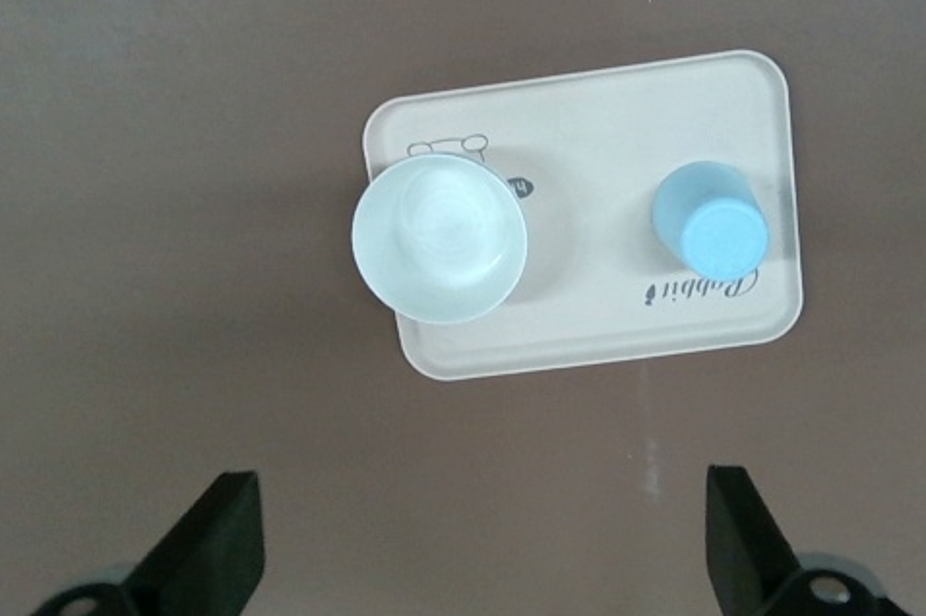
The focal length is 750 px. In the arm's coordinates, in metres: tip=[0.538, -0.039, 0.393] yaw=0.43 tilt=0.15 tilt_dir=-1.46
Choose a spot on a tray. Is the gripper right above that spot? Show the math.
Tray: pixel (582, 146)
Where the gripper would land: (546, 157)
Gap right in the picture ≈ 0.026 m
Gap up in the picture ≈ 0.008 m
Picture right, in the arm's axes = (cos(yaw), sin(yaw)) = (cos(0.43), sin(0.43)) = (0.909, 0.417)
Picture up, in the arm's axes = (-sin(yaw), cos(yaw)) = (-0.417, 0.909)
Move = gap right × picture right + gap up × picture up = 0.026 × (0.909, 0.417) + 0.008 × (-0.417, 0.909) = (0.020, 0.018) m
Goal = tip + move = (0.538, -0.039) + (0.020, 0.018) = (0.558, -0.021) m
Length of the move = √(0.020² + 0.018²) = 0.027 m
Lined up (within 0.02 m)? 0.027 ≥ 0.02, so no
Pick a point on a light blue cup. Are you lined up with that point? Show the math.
Light blue cup: pixel (708, 214)
Where the gripper would land: (546, 157)
Gap right in the picture ≈ 0.102 m
Gap up in the picture ≈ -0.020 m
Picture right, in the arm's axes = (cos(yaw), sin(yaw)) = (cos(0.43), sin(0.43)) = (0.909, 0.417)
Picture up, in the arm's axes = (-sin(yaw), cos(yaw)) = (-0.417, 0.909)
Move = gap right × picture right + gap up × picture up = 0.102 × (0.909, 0.417) + (-0.020) × (-0.417, 0.909) = (0.101, 0.024) m
Goal = tip + move = (0.538, -0.039) + (0.101, 0.024) = (0.639, -0.015) m
Length of the move = √(0.101² + 0.024²) = 0.104 m
Lined up (within 0.02 m)? 0.104 ≥ 0.02, so no
